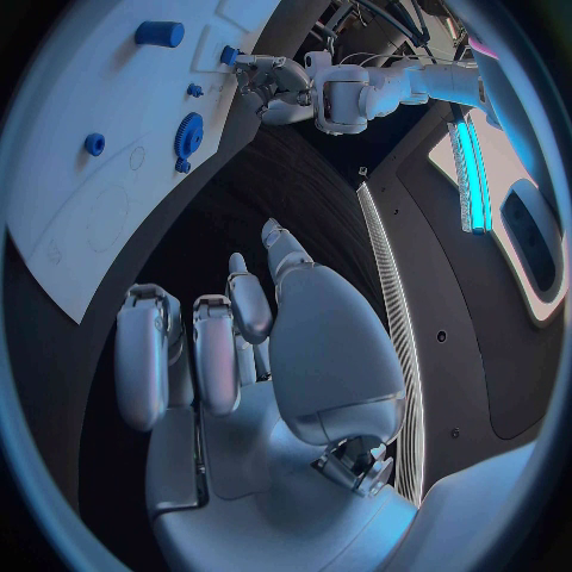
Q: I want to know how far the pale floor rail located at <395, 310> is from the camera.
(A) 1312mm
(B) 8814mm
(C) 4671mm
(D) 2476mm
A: A
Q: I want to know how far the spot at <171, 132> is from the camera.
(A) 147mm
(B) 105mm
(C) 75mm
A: A
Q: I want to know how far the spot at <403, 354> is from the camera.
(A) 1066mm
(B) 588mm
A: A
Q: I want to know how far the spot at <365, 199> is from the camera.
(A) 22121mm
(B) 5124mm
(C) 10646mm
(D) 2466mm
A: D
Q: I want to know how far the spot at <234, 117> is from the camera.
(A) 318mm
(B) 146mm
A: A
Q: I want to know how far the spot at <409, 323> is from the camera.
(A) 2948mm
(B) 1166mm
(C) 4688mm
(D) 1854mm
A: B
